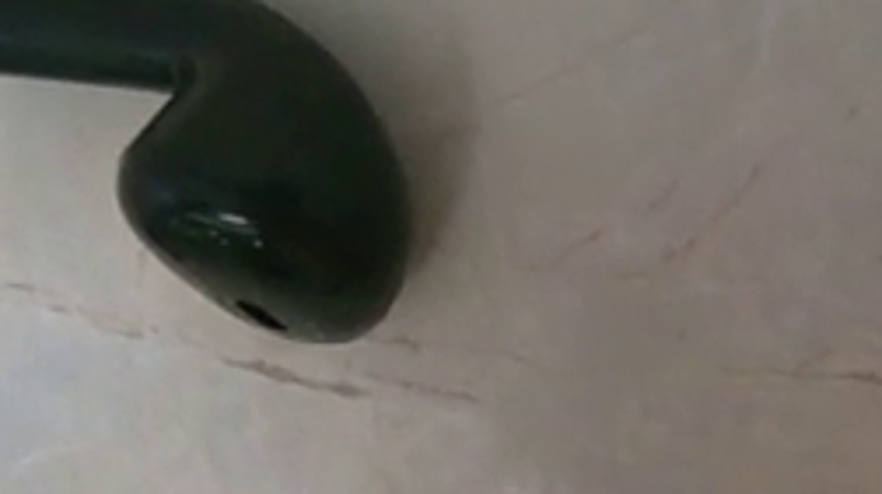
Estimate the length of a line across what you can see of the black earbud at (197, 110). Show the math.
Physical span ≈ 1.3 cm
Edge pixels: (119, 194), (285, 18)
Apparent span = √((285 - 119)² + (194 - 18)²) = 242 px
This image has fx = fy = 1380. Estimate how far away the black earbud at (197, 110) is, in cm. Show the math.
Depth = focal length × physical span / apparent span = 1380 × 1.3 / 242 = 7.4 cm
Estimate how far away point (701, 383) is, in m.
0.077
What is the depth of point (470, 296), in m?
0.080
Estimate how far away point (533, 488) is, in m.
0.084
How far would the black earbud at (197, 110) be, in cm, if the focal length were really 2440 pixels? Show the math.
Depth = focal length × physical span / apparent span = 2440 × 1.3 / 242 = 13.1 cm
